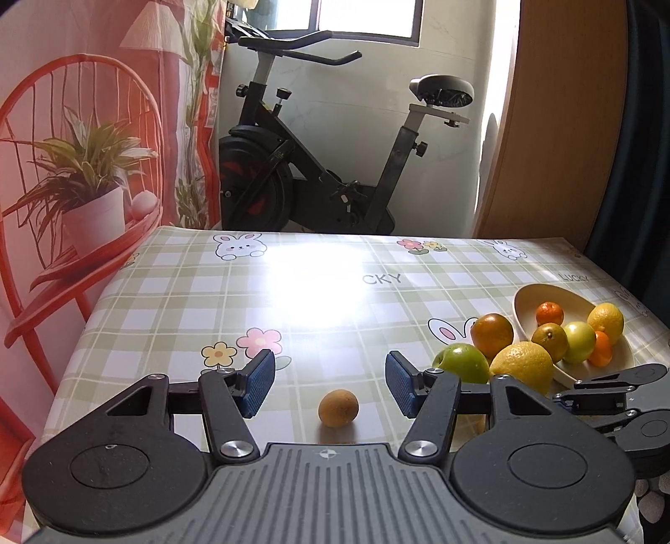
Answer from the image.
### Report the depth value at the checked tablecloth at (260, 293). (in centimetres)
Around 33.2 cm

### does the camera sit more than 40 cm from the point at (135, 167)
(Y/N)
Y

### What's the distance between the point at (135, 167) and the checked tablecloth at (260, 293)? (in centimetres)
Around 39.0 cm

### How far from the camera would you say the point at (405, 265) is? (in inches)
Around 16.3 in

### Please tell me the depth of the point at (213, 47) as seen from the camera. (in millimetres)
Around 726 mm

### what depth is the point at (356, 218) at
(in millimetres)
Around 1109 mm

